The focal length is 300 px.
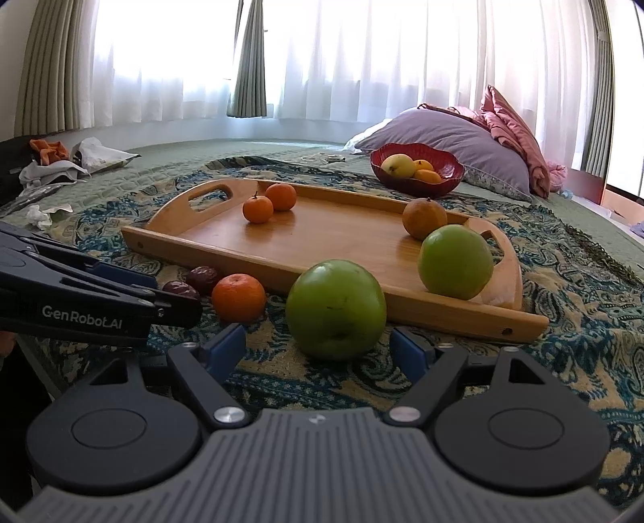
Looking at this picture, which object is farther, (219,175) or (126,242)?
(219,175)

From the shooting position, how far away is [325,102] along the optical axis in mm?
1674

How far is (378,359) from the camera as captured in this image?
0.539 ft

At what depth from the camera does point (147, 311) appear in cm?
11.8

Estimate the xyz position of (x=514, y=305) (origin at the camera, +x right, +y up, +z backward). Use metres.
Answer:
(0.140, -0.035, -0.180)

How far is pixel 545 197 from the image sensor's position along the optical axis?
89.2 centimetres

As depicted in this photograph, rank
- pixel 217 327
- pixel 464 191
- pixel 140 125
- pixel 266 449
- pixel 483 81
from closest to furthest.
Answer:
pixel 266 449 < pixel 217 327 < pixel 464 191 < pixel 140 125 < pixel 483 81

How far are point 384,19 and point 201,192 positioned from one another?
5.624ft

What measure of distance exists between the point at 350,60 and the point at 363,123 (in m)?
0.408

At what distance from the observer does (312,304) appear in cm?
15.3

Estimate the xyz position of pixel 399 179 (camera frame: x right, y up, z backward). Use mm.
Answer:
(163, 155, -580)

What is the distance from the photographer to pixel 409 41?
4.391 ft

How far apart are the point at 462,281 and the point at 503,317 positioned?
1.52 inches

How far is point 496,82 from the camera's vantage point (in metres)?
1.265

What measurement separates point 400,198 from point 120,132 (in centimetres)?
121.2

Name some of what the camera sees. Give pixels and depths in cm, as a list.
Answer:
- glossy green apple (336,308): 14.7 cm

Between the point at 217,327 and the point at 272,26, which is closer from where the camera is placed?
the point at 217,327

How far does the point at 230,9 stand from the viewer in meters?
1.465
